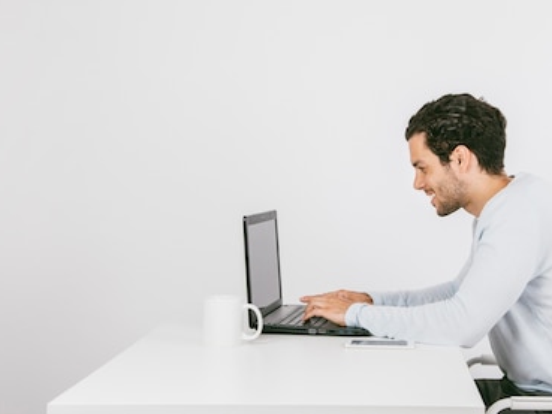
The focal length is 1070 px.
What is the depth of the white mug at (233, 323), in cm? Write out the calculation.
Edges: (202, 320), (263, 320)
True size: about 14.3 cm
Size in the image = 263 - 202 = 61 px
Depth = focal length * true size / size in the image = 1070 * 14.3 / 61 = 250.8 cm
